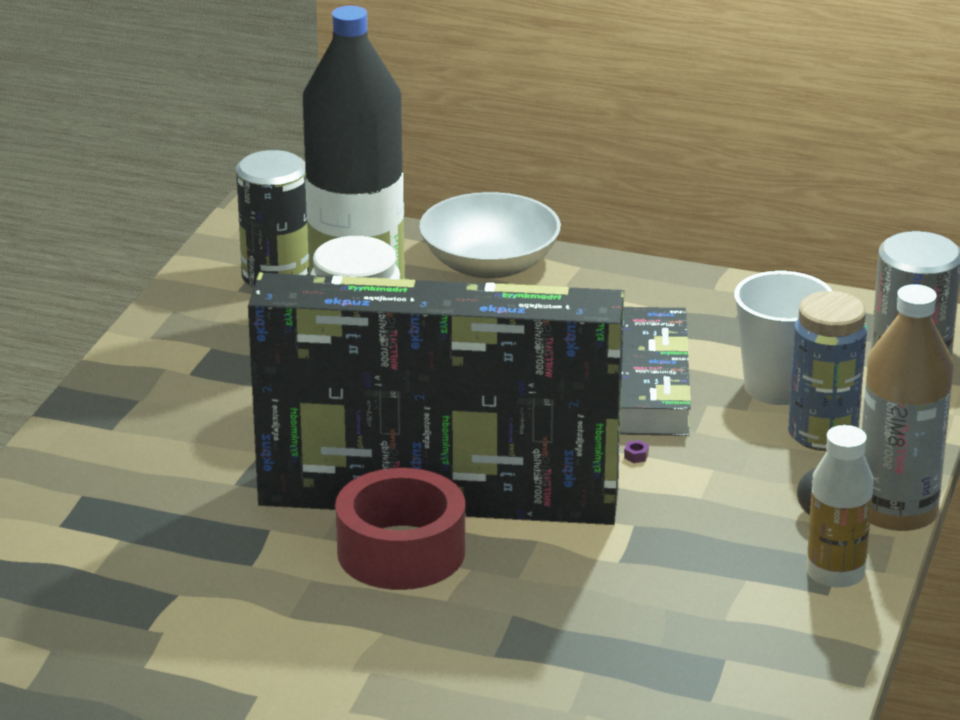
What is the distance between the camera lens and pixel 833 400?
7.623 ft

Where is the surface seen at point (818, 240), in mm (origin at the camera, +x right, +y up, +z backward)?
(360, 127, -2904)

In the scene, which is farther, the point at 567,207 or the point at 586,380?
the point at 567,207

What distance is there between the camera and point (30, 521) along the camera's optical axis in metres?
2.266

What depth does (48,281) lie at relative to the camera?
14.197 ft

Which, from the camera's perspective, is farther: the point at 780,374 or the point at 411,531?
the point at 780,374

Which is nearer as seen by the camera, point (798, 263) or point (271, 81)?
point (798, 263)

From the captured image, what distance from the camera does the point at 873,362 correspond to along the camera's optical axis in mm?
2200

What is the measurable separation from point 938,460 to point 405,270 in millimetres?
623

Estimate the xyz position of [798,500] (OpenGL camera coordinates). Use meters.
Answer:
(0.264, -0.116, -2.261)

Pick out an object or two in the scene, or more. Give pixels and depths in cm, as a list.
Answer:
- can (272, 215): 254.7 cm
- bottle (840, 511): 214.8 cm

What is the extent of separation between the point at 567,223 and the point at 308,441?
0.812 m

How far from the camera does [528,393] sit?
7.224ft

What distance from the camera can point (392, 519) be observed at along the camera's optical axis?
7.401 ft

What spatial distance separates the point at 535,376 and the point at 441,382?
0.077 metres

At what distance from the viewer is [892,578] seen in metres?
2.196

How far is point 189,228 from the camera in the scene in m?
4.478

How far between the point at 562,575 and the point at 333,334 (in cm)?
26.8
